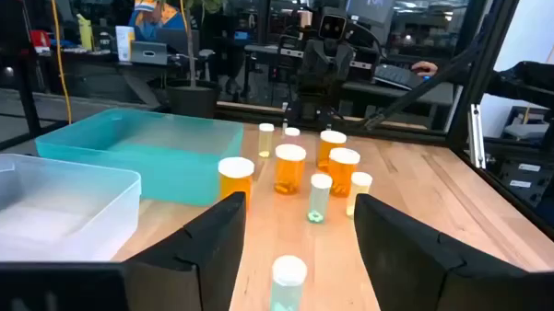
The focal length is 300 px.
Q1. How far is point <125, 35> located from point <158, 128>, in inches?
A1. 63.5 in

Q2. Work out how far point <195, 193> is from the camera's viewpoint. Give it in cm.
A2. 38.9 cm

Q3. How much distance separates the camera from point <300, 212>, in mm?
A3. 407 mm

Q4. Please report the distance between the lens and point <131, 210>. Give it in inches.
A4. 12.5 in

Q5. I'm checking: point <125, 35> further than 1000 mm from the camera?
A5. yes

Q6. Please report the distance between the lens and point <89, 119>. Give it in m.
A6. 0.465 m

